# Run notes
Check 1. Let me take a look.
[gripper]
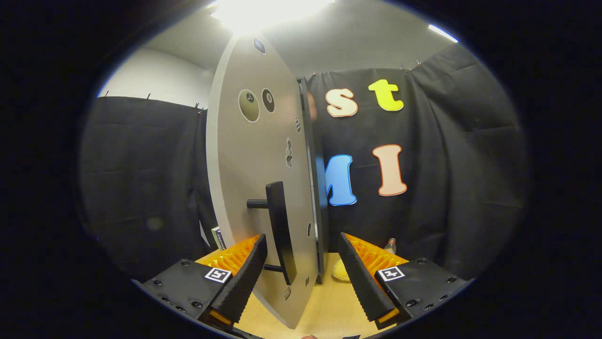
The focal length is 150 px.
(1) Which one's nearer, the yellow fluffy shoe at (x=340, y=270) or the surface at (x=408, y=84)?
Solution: yellow fluffy shoe at (x=340, y=270)
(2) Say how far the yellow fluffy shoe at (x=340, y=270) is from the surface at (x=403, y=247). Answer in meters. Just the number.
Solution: 0.477
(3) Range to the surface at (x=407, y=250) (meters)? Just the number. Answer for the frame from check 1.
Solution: 0.704
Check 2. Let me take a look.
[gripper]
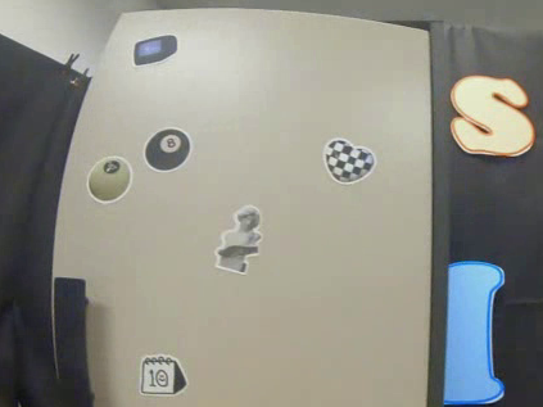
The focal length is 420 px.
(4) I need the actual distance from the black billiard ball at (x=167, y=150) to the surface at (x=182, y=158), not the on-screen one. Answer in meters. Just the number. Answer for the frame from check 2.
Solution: 0.016
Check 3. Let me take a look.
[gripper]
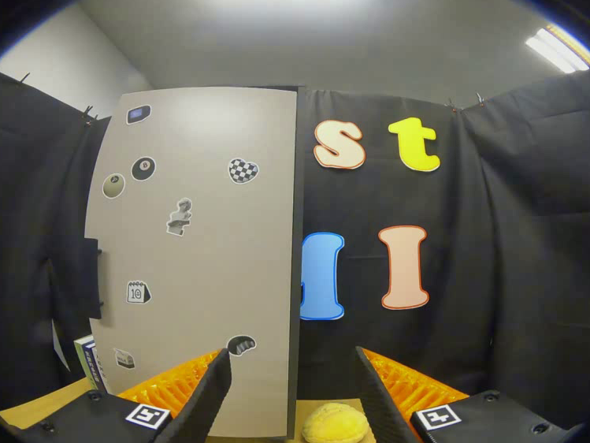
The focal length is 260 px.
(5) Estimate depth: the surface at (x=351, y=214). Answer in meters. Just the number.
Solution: 0.848
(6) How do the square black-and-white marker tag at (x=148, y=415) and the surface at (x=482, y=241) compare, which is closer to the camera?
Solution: square black-and-white marker tag at (x=148, y=415)
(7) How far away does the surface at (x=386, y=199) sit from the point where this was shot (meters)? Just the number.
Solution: 0.849
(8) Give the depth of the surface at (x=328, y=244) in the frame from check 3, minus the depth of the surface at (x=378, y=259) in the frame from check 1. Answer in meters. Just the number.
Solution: 0.733
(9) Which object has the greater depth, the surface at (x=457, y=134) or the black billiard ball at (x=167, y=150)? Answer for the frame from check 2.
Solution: surface at (x=457, y=134)
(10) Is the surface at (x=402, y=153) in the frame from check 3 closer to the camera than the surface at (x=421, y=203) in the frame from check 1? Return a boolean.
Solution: false
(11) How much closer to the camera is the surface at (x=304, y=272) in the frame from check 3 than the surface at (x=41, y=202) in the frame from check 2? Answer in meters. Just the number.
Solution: 0.276
